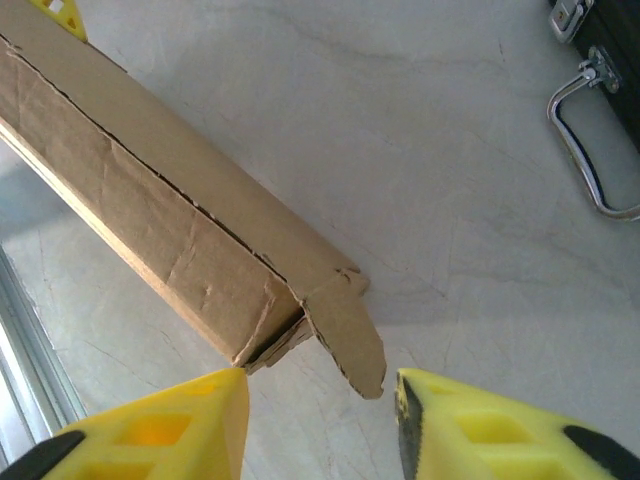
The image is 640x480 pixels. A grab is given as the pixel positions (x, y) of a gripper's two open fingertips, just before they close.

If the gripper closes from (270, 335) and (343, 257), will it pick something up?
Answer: Yes

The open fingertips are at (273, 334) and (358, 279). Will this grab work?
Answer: Yes

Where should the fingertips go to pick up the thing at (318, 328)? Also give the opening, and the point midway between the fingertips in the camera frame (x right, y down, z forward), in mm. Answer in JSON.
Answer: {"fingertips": [[282, 334], [346, 281]], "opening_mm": 29, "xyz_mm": [-1, 22, 125]}

